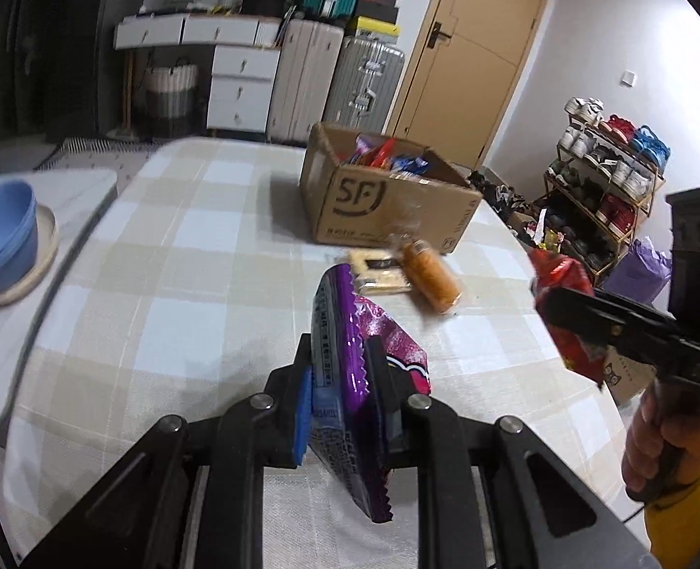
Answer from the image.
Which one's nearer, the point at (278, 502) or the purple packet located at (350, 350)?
The purple packet located at (350, 350).
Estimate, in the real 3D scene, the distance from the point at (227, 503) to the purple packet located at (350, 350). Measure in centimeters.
7.1 centimeters.
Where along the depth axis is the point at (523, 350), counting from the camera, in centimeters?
37.7 centimeters.
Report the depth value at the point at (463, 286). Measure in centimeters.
43.5 centimeters.
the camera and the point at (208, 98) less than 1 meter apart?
No.
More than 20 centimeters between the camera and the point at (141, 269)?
Yes.
